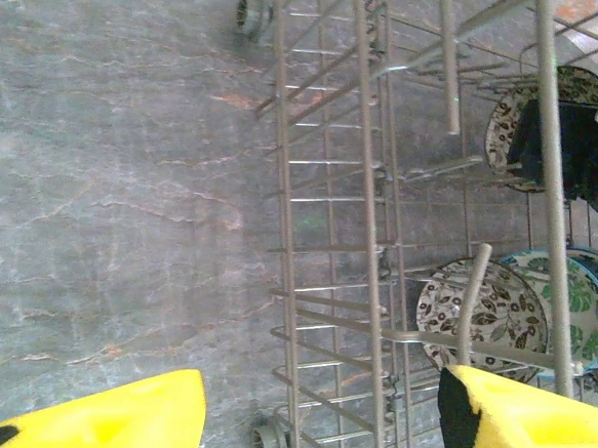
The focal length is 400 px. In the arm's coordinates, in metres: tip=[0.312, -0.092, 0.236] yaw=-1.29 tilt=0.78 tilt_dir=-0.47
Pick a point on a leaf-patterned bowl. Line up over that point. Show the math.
Leaf-patterned bowl: pixel (592, 329)
Spot straight below the gripper: (145, 314)
Offset right in the picture ≈ 0.376 m
Offset up in the picture ≈ -0.028 m
Picture right, in the arm's axes = (cos(yaw), sin(yaw)) = (cos(-1.29), sin(-1.29)) = (0.277, -0.961)
Picture up, in the arm's axes = (-sin(yaw), cos(yaw)) = (0.961, 0.277)
Move = offset right × picture right + offset up × picture up = 0.376 × (0.277, -0.961) + (-0.028) × (0.961, 0.277) = (0.077, -0.369) m
Target = tip + move = (0.312, -0.092) + (0.077, -0.369) = (0.389, -0.461) m
Length of the move = √(0.077² + (-0.369)²) = 0.377 m
Lined up already (within 0.02 m)? 0.377 ≥ 0.02, so no
